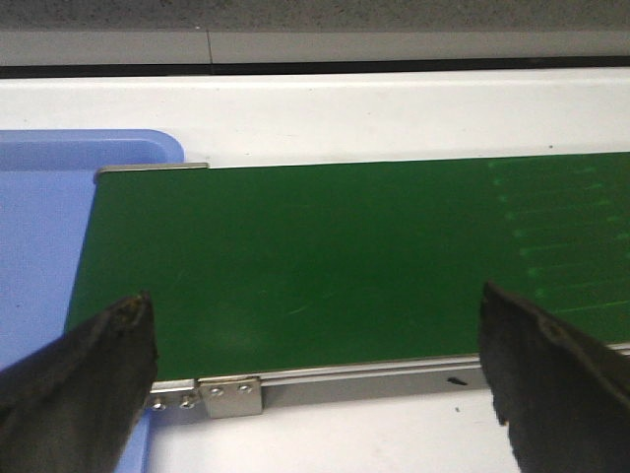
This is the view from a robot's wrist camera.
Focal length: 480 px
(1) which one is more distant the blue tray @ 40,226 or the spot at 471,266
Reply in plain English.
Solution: Given the blue tray @ 40,226 and the spot at 471,266, the farther one from the lens is the blue tray @ 40,226.
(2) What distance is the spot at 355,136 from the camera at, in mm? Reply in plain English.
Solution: From where the picture was taken, the spot at 355,136 is about 457 mm away.
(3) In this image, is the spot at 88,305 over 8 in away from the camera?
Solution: yes
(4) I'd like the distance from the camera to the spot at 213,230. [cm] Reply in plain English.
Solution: Relative to the camera, the spot at 213,230 sits at a depth of 31.7 cm.
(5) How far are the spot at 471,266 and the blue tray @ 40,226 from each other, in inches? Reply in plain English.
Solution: The 3D distance between the spot at 471,266 and the blue tray @ 40,226 comes to 12.8 in.
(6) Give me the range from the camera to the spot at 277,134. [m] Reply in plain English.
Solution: Along the camera's viewing axis, the spot at 277,134 is 0.454 m out.
